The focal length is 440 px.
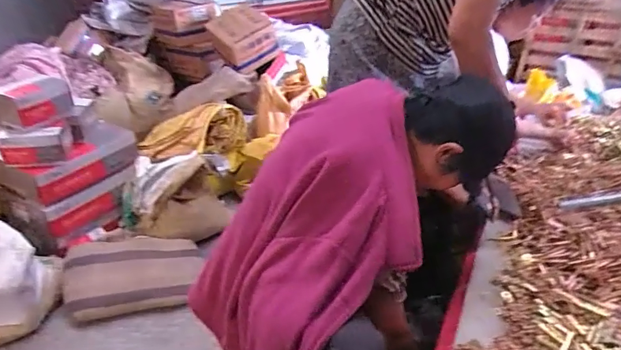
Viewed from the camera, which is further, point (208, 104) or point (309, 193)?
point (208, 104)

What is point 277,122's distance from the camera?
2.172m

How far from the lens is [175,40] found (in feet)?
7.665

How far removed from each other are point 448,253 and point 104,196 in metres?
1.238

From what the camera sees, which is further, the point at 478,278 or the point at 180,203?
the point at 180,203

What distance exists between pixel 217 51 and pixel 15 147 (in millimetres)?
1166

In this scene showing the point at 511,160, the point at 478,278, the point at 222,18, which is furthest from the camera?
the point at 222,18

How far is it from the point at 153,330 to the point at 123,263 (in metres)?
0.237

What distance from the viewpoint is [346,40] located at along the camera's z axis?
1150 mm

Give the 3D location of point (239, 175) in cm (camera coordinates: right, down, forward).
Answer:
(-32.5, 0.4, 199.1)

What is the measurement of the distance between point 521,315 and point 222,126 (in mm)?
1416

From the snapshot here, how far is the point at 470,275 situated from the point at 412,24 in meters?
0.619

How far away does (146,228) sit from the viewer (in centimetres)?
160.1

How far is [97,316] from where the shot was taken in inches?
54.16

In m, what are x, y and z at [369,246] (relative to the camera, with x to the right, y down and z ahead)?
(0.101, 0.123, 0.746)

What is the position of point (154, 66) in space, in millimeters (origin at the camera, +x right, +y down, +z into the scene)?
(-832, -580, 2329)

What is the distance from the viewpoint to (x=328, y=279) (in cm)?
74.5

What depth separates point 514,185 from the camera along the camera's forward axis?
3.583ft

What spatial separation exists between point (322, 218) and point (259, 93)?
1.413 metres

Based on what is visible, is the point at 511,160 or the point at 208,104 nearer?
the point at 511,160

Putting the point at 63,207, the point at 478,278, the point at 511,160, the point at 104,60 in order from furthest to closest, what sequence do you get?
1. the point at 104,60
2. the point at 63,207
3. the point at 511,160
4. the point at 478,278

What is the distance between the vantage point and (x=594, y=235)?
3.175 feet

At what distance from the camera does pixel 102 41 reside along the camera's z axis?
2351mm
